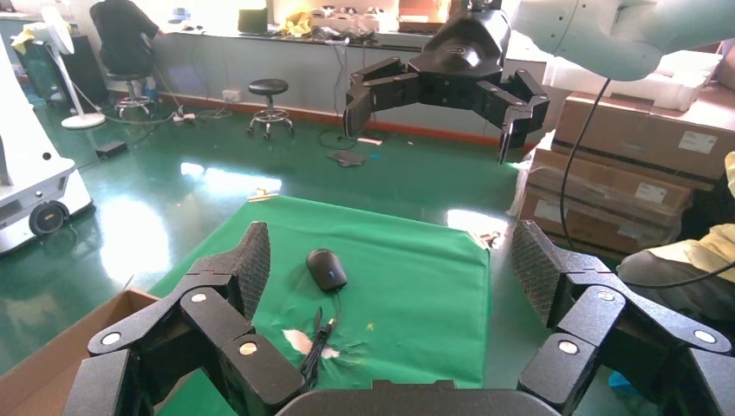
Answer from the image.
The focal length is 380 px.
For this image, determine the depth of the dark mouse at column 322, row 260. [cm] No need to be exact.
The camera is 72 cm from the dark mouse at column 322, row 260.

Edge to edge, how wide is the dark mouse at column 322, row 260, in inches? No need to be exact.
I'd estimate 2 in.

